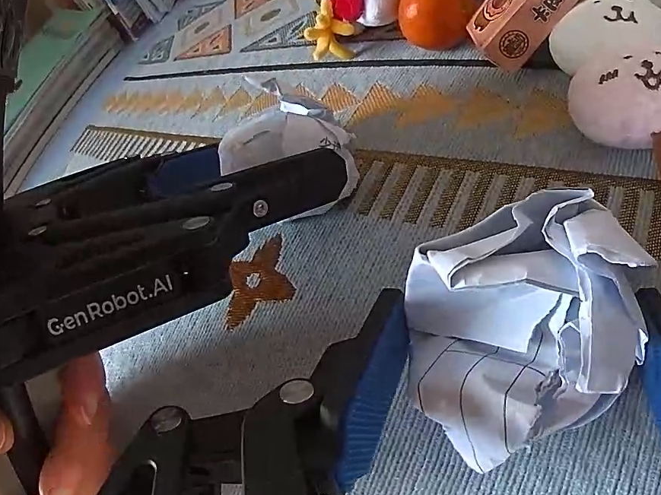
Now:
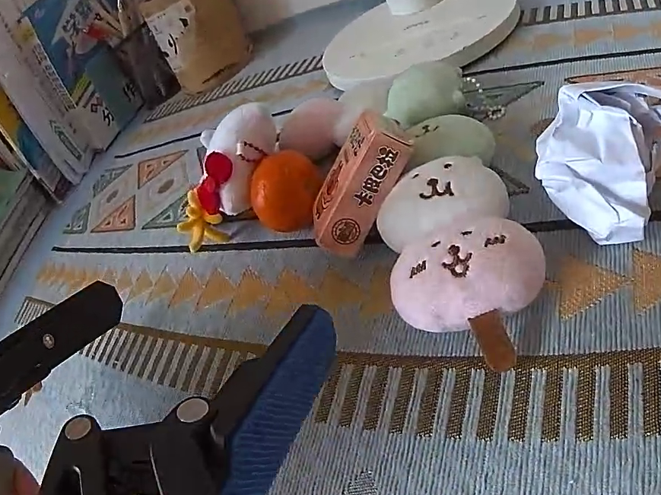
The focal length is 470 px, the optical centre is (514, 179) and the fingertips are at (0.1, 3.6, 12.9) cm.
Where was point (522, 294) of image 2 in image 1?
out of view
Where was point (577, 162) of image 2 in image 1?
out of view
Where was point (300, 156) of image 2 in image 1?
out of view
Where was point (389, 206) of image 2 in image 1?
[565, 26]
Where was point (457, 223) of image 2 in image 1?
[645, 45]
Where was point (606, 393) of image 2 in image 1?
out of view
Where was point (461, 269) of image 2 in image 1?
[654, 82]
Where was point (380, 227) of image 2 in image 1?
[552, 45]
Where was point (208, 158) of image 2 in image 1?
out of view
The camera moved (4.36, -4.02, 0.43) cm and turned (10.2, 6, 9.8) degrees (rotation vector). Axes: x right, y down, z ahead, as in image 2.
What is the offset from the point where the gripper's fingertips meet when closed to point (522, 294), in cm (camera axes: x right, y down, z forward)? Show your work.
In image 1: out of view, so can't triangulate
Depth by eye ≈ 15.2 cm
Right of the camera = (x − centre x) × depth / focal length = (522 − 514) × 15.2 / 470 = 0.3 cm
Down from the camera = (y − centre y) × depth / focal length = (294 − 179) × 15.2 / 470 = 3.7 cm
From the fingertips = (right, down, depth) − fingertips = (0.3, 3.7, 15.2) − (0.1, 3.6, 12.9) = (0.2, 0.1, 2.3) cm
Would the fingertips close on that exact spot? no
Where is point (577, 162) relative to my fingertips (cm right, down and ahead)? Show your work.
In image 1: out of view, so can't triangulate
Depth by eye ≈ 16.7 cm
Right of the camera = (x − centre x) × depth / focal length = (577 − 514) × 16.7 / 470 = 2.2 cm
Down from the camera = (y − centre y) × depth / focal length = (162 − 179) × 16.7 / 470 = -0.6 cm
From the fingertips = (right, down, depth) − fingertips = (2.2, -0.6, 16.7) − (0.1, 3.6, 12.9) = (2.1, -4.2, 3.8) cm
Would the fingertips close on that exact spot? no
